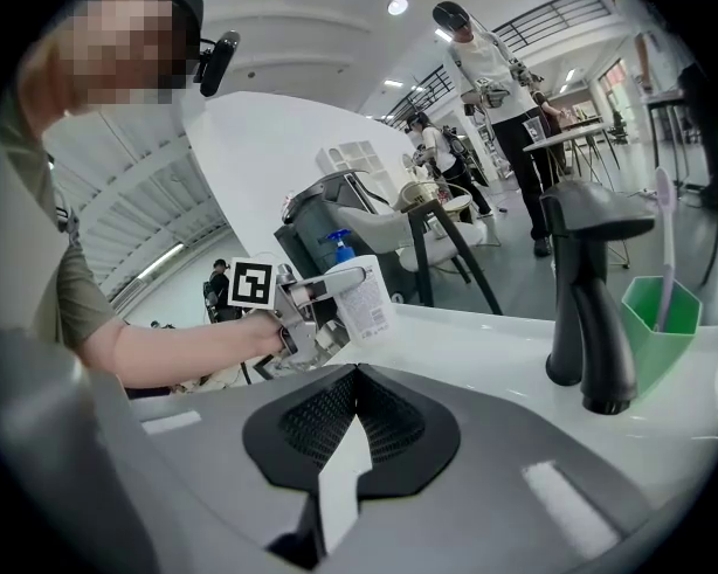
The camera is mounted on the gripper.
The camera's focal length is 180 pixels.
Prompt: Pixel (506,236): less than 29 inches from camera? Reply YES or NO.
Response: NO.

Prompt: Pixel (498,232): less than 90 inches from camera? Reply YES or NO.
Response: YES.

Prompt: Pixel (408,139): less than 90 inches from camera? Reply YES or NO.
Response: NO.

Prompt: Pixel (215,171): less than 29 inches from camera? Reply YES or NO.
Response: NO.

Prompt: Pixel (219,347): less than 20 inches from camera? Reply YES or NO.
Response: YES.

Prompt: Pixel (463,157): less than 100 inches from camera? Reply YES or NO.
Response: YES.

